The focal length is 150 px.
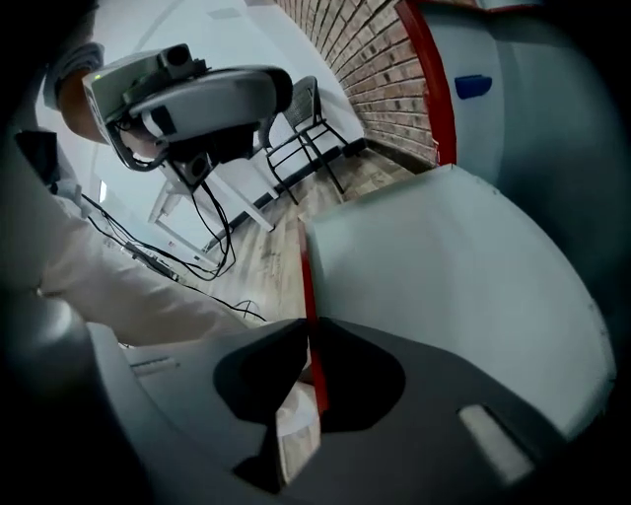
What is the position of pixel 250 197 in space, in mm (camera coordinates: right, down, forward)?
(-679, -516, 1437)

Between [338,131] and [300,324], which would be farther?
[338,131]

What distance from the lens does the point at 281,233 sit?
96.9 centimetres

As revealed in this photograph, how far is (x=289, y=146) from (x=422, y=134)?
1.01 metres

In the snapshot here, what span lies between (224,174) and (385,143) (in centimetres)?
137.0

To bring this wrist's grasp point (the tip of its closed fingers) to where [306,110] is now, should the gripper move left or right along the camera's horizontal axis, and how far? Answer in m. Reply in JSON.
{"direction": "left", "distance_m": 0.060}

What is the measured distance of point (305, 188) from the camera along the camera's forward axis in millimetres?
1192

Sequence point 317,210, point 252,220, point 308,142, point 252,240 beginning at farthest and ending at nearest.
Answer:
point 252,220 → point 252,240 → point 317,210 → point 308,142

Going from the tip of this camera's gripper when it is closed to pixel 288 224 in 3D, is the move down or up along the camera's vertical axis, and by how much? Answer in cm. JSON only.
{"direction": "up", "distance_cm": 20.7}

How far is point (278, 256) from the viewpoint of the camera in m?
0.83

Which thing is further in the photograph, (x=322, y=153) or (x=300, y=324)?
(x=322, y=153)

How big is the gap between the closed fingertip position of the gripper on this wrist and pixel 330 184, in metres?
1.02

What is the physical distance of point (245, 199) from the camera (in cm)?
100.5

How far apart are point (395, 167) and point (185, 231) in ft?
7.71

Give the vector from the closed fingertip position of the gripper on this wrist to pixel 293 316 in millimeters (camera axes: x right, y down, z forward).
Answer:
(-82, 218, 441)

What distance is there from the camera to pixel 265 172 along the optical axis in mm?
1275

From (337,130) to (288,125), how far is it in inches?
14.77

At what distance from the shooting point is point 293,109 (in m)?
0.82

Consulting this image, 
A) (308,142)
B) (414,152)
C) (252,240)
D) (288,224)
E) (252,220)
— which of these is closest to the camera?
(414,152)

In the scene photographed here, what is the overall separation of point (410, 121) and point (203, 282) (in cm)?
202.7

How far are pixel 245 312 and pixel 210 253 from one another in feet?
4.95

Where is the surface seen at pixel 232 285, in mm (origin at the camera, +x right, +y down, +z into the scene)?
(-590, 271, 949)

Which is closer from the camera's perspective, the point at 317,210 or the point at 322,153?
the point at 317,210

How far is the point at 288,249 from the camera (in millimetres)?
823

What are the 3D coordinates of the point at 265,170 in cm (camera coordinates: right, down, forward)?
(-47.0, -72.1, 126.2)

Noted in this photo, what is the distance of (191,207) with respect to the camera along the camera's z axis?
138.6 centimetres

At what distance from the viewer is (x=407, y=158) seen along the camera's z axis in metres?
0.58
